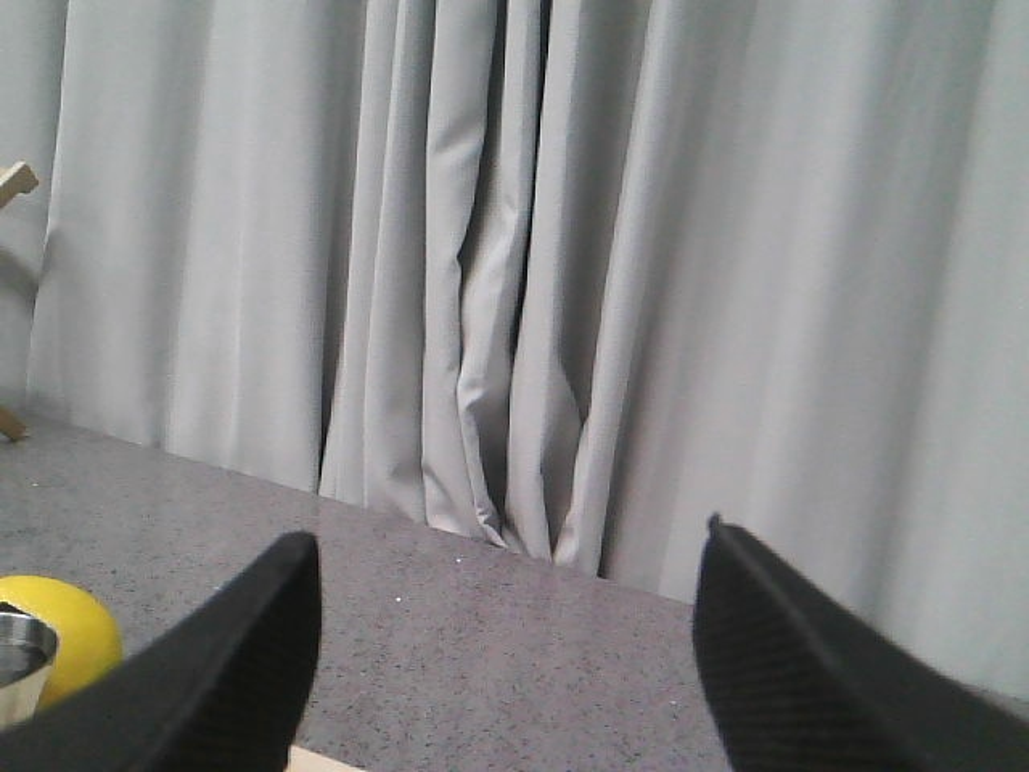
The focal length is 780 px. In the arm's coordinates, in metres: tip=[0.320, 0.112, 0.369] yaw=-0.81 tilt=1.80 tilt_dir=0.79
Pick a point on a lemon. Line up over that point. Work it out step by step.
Lemon: at (87, 632)
Spot straight below the gripper: below the picture
Error right in the picture ≈ -0.198 m
Error up in the picture ≈ 0.255 m
Picture right, in the arm's axes = (cos(yaw), sin(yaw)) = (cos(-0.81), sin(-0.81)) = (0.689, -0.724)
Picture up, in the arm's axes = (-sin(yaw), cos(yaw)) = (0.724, 0.689)
Move = error right × picture right + error up × picture up = -0.198 × (0.689, -0.724) + 0.255 × (0.724, 0.689) = (0.048, 0.319) m
New position = tip + move = (0.320, 0.112) + (0.048, 0.319) = (0.368, 0.431) m
Length of the move = √(0.048² + 0.319²) = 0.323 m
Lined up already (within 0.02 m)? 0.323 ≥ 0.02, so no
